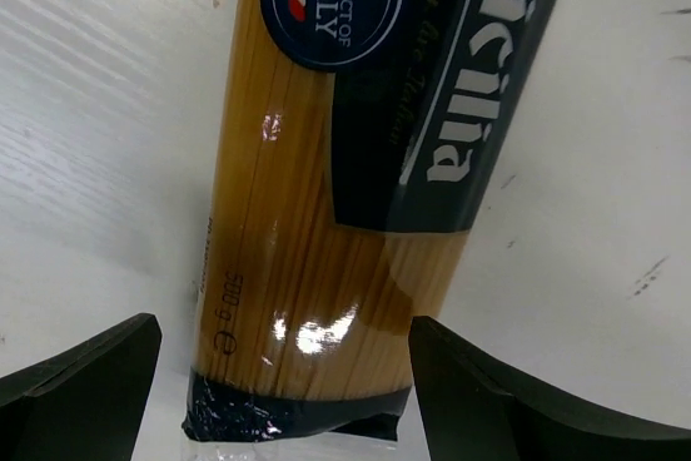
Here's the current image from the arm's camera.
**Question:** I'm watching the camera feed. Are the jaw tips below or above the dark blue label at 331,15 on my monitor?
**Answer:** below

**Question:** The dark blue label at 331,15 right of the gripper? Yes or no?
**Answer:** yes

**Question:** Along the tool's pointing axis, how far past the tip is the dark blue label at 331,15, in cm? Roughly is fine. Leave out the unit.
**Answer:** 3

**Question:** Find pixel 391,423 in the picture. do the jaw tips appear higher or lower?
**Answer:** higher

